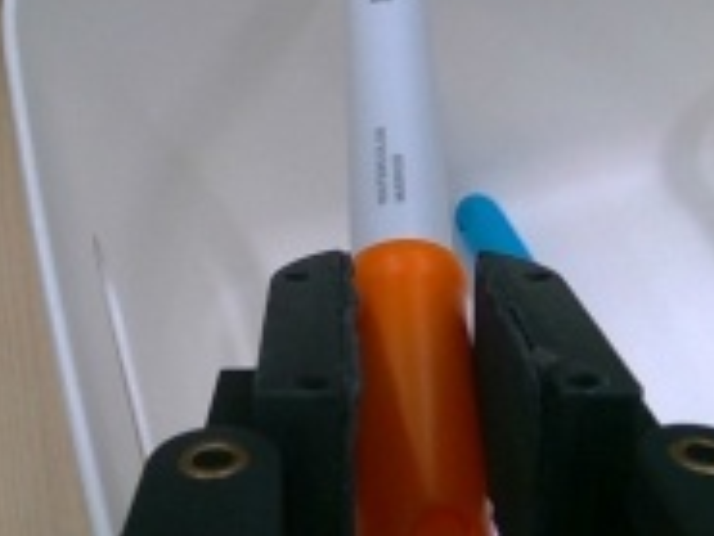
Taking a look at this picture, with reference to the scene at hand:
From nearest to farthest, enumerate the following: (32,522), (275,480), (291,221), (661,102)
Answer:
(275,480) → (32,522) → (291,221) → (661,102)

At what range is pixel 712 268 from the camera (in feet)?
0.941

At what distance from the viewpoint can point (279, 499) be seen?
0.208 ft

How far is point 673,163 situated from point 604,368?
0.248 m

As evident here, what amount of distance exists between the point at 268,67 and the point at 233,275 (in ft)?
0.256

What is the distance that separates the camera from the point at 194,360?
0.246 m

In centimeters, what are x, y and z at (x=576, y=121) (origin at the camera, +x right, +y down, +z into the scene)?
(7.2, -4.8, 27.6)

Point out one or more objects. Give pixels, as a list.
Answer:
- marker (403, 264)

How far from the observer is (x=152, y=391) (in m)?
0.187

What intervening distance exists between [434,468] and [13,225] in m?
0.235

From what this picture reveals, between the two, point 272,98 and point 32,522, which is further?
point 32,522

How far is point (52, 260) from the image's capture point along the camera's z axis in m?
0.112

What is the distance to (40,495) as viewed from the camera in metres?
0.241

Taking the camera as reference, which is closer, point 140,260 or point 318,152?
point 140,260

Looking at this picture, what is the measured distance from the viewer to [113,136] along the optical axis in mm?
183

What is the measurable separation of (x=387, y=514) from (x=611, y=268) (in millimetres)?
215

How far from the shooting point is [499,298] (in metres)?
0.088

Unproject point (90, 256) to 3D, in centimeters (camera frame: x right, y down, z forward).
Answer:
(-4.8, -0.2, 15.0)
